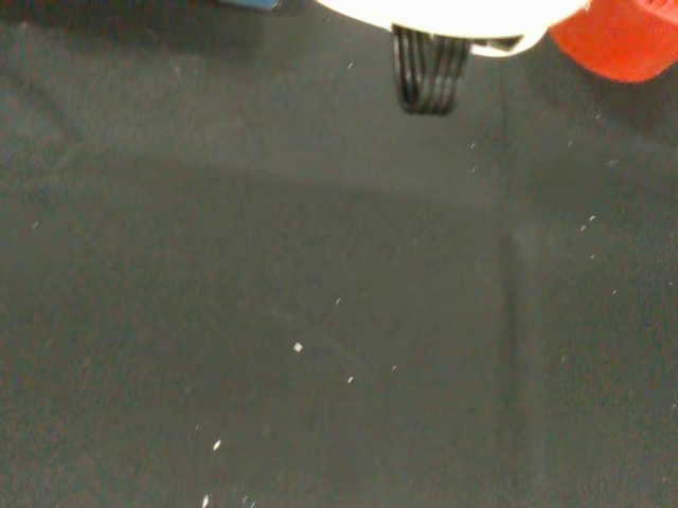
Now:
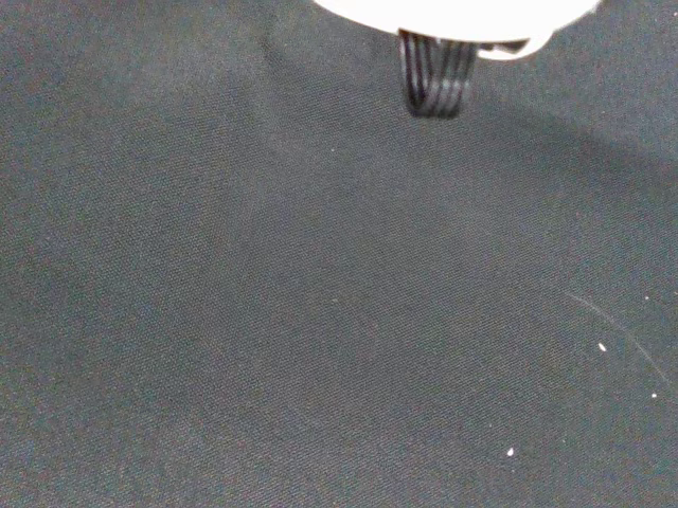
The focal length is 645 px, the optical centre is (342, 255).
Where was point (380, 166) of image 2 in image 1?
[83, 231]
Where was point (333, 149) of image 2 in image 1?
[38, 224]
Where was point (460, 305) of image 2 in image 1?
[165, 334]
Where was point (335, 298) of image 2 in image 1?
[46, 346]
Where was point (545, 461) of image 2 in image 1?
[250, 451]
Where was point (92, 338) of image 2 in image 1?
out of view
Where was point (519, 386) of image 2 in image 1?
[223, 392]
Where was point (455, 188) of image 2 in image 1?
[154, 239]
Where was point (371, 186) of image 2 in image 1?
[75, 249]
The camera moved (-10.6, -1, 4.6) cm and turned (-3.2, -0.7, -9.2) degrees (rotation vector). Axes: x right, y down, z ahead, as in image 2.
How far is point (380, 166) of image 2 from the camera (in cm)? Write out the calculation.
Match in image 1: (83, 231)
Lens distortion: small
With the camera's turn undone = (83, 231) rotated by (3.2, 0.7, 9.2) degrees = (101, 155)
Parallax in x = 101 − 380 = -279 px
Pixels from centre = 101 − 342 = -241 px
Depth = (focal length × move right − pixels from centre × move ahead) / parallax = (645 × (-10.6) − (-241) × 4.6) / (-279) = (-6837 − (-1108.6)) / (-279) = -5728.4 / (-279) = 20.5 cm
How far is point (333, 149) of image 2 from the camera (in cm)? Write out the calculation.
Match in image 1: (38, 224)
Lens distortion: small
With the camera's turn undone = (38, 224) rotated by (3.2, 0.7, 9.2) degrees = (57, 140)
Parallax in x = 57 − 333 = -276 px
Pixels from centre = 57 − 342 = -285 px
Depth = (focal length × move right − pixels from centre × move ahead) / parallax = (645 × (-10.6) − (-285) × 4.6) / (-276) = (-6837 − (-1311)) / (-276) = -5526 / (-276) = 20.0 cm
